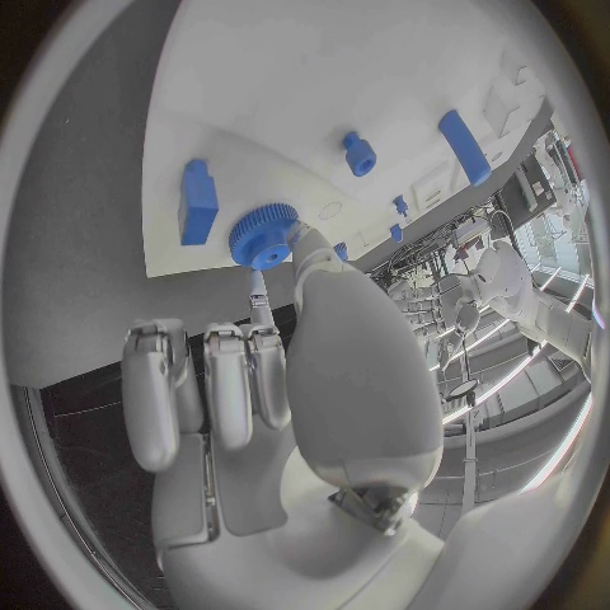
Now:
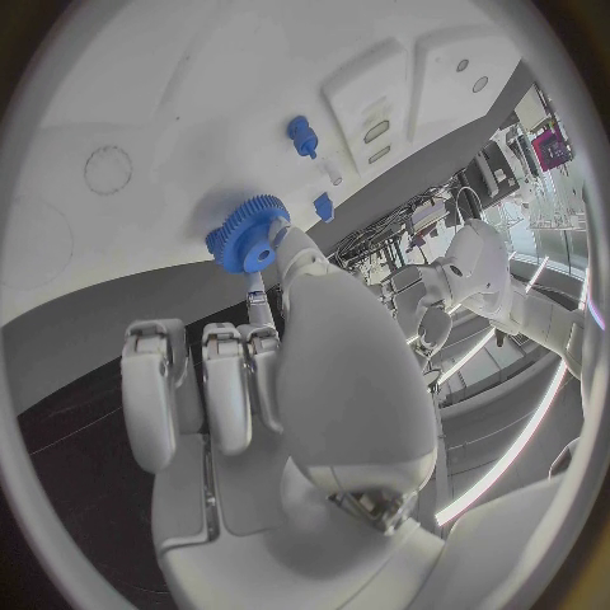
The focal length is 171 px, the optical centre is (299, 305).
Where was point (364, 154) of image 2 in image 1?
[424, 205]
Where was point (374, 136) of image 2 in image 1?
[430, 197]
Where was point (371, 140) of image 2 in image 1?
[429, 198]
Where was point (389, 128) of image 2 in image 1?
[439, 192]
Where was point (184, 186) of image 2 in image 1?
[345, 220]
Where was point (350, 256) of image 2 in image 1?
[399, 265]
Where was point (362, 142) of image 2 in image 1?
[424, 200]
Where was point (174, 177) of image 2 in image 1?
[345, 216]
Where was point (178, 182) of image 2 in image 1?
[345, 218]
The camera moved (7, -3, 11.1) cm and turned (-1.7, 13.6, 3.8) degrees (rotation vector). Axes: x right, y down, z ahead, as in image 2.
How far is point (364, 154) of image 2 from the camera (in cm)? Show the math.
Match in image 1: (424, 205)
Lens distortion: too large to triangulate
Estimated depth ≈ 12.4 cm
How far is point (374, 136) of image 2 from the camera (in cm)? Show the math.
Match in image 1: (430, 197)
Lens distortion: too large to triangulate
Estimated depth ≈ 10.4 cm
